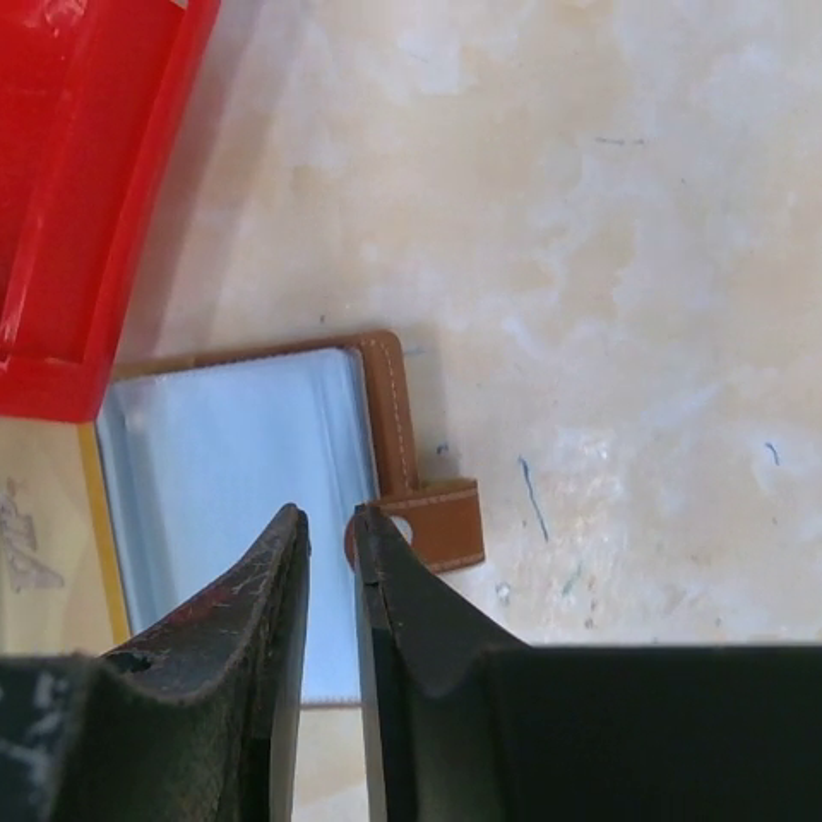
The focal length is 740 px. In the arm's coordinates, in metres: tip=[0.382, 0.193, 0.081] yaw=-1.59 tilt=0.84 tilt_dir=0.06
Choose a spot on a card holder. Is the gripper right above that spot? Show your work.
Card holder: pixel (435, 506)
Where the gripper would land: (352, 489)
Error right in the image ≈ 0.022 m
Error up in the image ≈ -0.004 m
Image right, in the arm's axes = (cos(yaw), sin(yaw)) = (cos(-1.59), sin(-1.59)) = (-0.019, -1.000)
Image up, in the arm's axes = (-sin(yaw), cos(yaw)) = (1.000, -0.019)
Move = error right × image right + error up × image up = 0.022 × (-0.019, -1.000) + (-0.004) × (1.000, -0.019) = (-0.004, -0.022) m
Target = tip + move = (0.382, 0.193) + (-0.004, -0.022) = (0.378, 0.171) m
Distance to move = √((-0.004)² + (-0.022)²) = 0.022 m
Lined up (within 0.02 m)? 0.022 ≥ 0.02, so no
